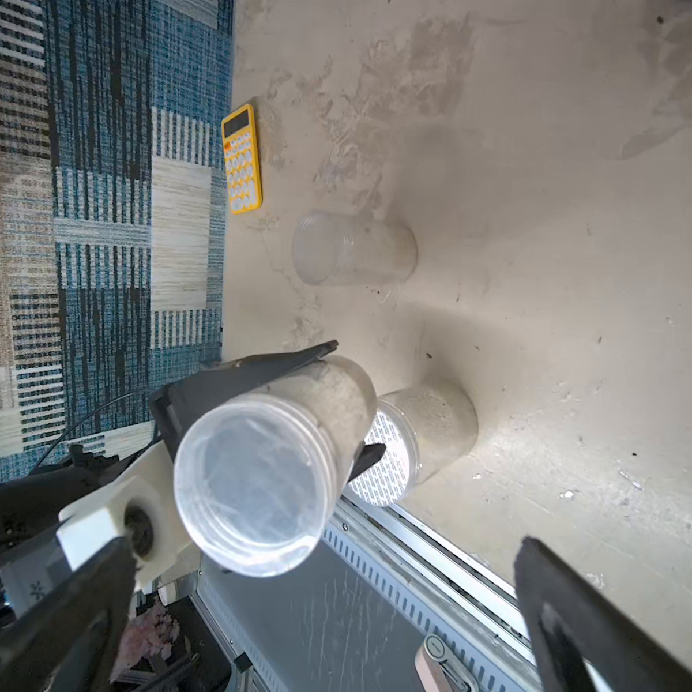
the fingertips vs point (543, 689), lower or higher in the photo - Higher.
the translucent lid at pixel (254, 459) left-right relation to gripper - Left.
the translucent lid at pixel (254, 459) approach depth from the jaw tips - 1.3 inches.
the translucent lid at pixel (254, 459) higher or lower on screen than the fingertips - Higher.
